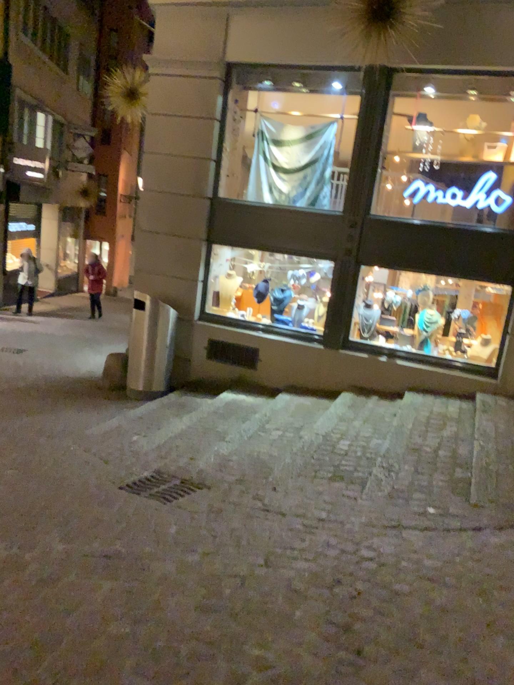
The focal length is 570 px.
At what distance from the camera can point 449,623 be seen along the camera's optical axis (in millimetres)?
2201

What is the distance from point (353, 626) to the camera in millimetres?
2170

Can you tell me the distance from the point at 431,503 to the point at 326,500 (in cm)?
61

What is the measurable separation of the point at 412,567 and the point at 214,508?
1.16 m

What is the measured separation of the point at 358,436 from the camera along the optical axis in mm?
4516

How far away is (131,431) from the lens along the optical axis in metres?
4.77

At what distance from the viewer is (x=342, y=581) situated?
2512mm

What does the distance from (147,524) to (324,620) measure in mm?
1180

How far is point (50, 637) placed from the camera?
2018 mm

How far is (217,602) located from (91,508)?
3.95 ft

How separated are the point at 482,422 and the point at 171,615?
3.36 meters

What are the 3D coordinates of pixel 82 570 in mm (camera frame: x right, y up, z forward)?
(-758, -1029, 2494)

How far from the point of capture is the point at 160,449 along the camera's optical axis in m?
4.32

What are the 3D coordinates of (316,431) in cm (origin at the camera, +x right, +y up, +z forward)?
(49, -79, 468)

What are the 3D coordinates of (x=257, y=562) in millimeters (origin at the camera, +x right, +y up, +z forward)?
(4, -1057, 2652)

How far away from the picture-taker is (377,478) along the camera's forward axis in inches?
147

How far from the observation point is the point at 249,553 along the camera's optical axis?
2730mm
